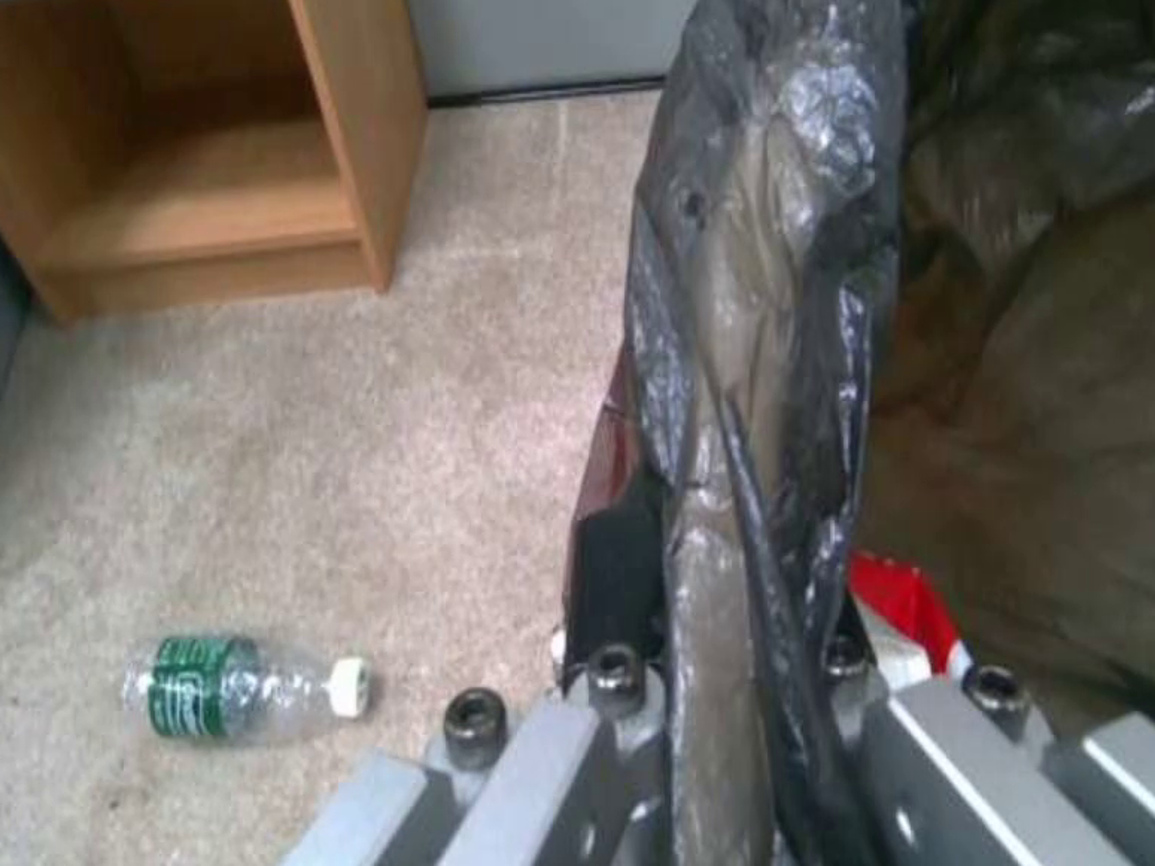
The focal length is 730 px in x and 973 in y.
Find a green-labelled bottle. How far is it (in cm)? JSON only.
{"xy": [228, 686], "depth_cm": 58.0}
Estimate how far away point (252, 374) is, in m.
0.82
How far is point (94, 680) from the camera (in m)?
0.62
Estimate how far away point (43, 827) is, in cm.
55.7
